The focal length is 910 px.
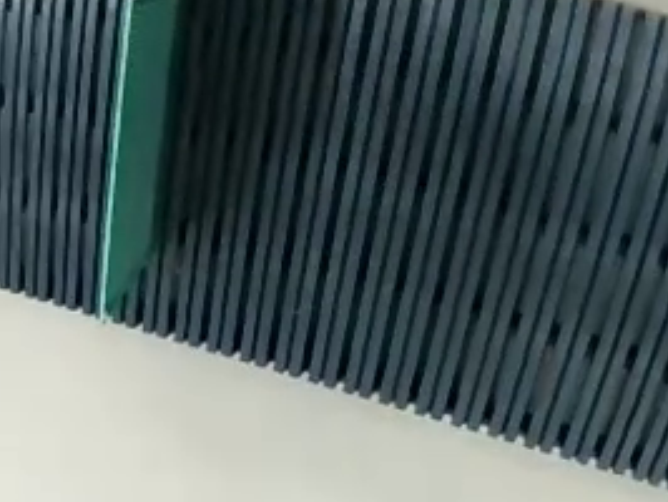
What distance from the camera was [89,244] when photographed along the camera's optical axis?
1.287ft

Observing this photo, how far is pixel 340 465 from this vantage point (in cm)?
40.4

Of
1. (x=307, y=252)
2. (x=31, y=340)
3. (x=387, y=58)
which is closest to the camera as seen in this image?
(x=387, y=58)

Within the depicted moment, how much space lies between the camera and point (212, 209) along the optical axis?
1.222ft

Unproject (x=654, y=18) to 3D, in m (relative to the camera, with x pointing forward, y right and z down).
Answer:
(0.302, 0.112, -0.084)

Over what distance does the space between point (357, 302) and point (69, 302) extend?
0.135m

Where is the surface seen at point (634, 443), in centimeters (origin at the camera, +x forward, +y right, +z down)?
(34.6, 12.1, 7.4)

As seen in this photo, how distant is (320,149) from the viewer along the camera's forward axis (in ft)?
1.151

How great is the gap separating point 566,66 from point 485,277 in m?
0.087

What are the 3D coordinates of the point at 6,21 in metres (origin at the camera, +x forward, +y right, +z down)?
(0.372, -0.140, -0.103)

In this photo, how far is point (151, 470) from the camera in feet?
1.438

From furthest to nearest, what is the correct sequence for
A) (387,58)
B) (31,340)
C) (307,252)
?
(31,340) → (307,252) → (387,58)

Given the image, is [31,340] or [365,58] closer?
[365,58]

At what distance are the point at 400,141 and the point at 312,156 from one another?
3.6cm

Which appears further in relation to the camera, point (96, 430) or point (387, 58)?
point (96, 430)

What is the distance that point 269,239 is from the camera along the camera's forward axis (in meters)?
0.370

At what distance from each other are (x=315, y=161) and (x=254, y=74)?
0.042m

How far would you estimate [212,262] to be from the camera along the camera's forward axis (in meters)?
0.382

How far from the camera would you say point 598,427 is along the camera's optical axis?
34.9 centimetres

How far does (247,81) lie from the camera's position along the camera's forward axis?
352 mm

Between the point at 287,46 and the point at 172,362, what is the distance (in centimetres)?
15.8

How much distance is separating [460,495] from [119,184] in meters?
0.199

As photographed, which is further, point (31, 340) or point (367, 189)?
point (31, 340)
